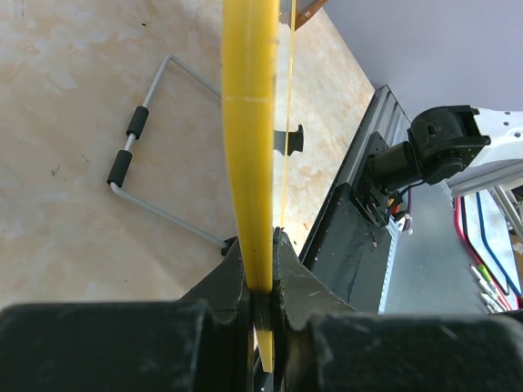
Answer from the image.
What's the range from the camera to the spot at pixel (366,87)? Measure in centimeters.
68.4 cm

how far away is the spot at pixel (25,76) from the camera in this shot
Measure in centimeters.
22.6 cm

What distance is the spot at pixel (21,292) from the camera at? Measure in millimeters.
185 mm

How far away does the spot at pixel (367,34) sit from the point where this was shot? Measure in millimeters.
707 mm

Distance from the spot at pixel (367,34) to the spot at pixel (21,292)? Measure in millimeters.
726 mm

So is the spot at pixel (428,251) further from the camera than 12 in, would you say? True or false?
True

